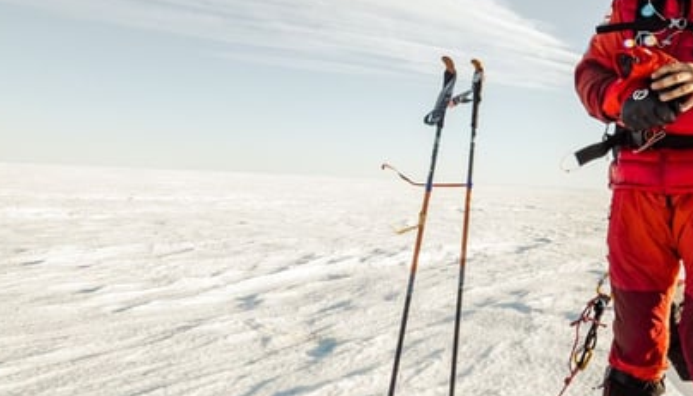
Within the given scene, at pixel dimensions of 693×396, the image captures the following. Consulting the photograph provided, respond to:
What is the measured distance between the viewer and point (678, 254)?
72.1 inches

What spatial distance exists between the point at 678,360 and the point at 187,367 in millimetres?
3037

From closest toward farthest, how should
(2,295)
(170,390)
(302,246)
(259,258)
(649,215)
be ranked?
(649,215) < (170,390) < (2,295) < (259,258) < (302,246)

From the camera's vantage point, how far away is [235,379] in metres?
3.84

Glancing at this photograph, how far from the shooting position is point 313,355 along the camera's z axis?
426cm

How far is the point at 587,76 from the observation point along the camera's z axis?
1.92 metres

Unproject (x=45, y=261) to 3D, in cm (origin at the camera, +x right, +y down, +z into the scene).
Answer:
(-356, 77, 836)

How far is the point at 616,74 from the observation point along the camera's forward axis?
6.01 ft

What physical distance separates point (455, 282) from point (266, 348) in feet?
9.27

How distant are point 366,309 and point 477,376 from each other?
2061 millimetres

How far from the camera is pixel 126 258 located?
873 centimetres

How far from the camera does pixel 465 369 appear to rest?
3.80 meters

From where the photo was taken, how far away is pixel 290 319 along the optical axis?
5.30 metres

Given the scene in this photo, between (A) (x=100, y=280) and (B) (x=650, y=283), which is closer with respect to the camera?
(B) (x=650, y=283)

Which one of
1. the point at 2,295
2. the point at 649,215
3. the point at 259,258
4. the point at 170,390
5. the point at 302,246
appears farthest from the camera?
the point at 302,246

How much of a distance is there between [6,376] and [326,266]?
14.7 ft

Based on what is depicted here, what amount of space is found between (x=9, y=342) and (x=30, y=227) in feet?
27.0

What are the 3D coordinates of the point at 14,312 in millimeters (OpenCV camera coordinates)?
(-2653, 951, 5709)

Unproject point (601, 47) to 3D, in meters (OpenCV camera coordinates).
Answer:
(0.91, -0.54, 1.95)

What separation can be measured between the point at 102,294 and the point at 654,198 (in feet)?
18.8

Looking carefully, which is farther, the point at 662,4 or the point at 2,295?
the point at 2,295

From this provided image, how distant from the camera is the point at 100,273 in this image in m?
7.53

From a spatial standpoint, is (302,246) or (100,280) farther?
(302,246)
